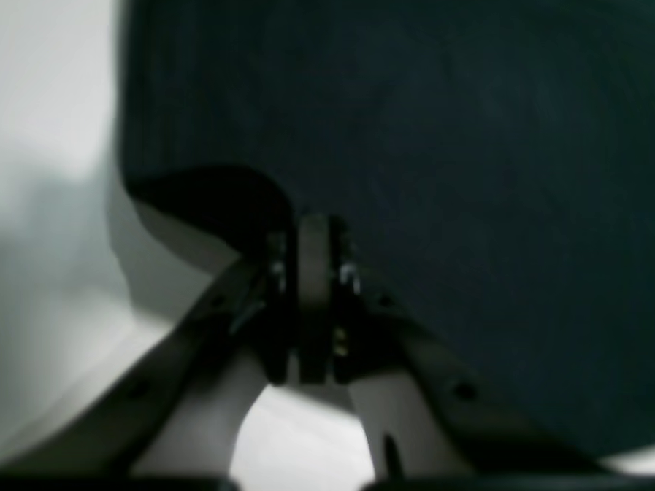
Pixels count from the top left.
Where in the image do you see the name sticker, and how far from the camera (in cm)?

This photo doesn't show any name sticker.

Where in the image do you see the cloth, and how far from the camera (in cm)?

(485, 161), 21.8 centimetres

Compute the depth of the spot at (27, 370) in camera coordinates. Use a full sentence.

Relative to the camera, the spot at (27, 370) sits at a depth of 14.0 centimetres.

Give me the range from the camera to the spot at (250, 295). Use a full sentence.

The estimated depth of the spot at (250, 295) from the camera is 8.5 centimetres.

